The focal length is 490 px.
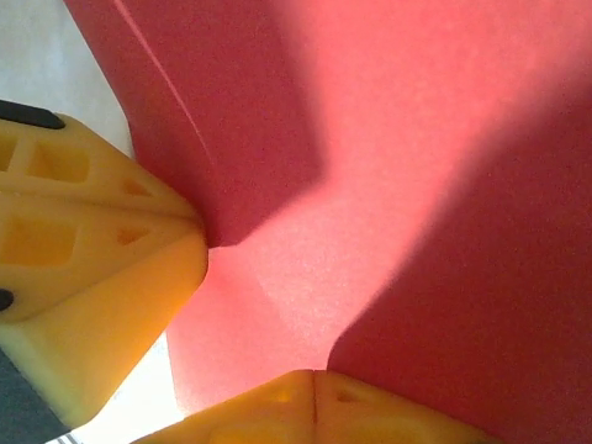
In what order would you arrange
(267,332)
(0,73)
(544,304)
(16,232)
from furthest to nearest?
1. (0,73)
2. (267,332)
3. (16,232)
4. (544,304)

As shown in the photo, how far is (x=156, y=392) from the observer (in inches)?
5.96

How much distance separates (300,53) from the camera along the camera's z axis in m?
0.069

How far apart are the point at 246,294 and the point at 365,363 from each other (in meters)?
0.029

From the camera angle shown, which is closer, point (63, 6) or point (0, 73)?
point (63, 6)

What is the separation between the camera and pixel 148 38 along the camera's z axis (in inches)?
3.69

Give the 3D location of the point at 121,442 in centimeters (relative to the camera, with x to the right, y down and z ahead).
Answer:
(-6.8, 8.6, 19.2)

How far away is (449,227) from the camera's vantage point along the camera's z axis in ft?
0.202

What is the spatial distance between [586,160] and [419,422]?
1.70 inches

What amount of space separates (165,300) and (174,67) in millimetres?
44

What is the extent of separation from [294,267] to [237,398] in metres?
0.024

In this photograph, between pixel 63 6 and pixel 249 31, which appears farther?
pixel 63 6

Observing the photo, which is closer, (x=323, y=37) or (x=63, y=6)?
(x=323, y=37)

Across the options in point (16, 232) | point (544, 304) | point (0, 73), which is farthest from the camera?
point (0, 73)

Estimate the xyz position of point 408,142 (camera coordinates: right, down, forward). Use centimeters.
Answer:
(1.4, -1.0, 6.2)

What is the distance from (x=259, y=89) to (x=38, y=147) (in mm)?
46

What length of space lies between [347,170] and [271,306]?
1.42 inches

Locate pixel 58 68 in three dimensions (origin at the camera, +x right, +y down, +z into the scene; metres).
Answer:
(-0.061, -0.040, 0.125)

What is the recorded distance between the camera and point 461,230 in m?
0.061

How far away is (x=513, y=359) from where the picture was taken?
0.062 m

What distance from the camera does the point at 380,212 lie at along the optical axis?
2.70 inches

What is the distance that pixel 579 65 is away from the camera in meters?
0.046

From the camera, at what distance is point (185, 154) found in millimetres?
99
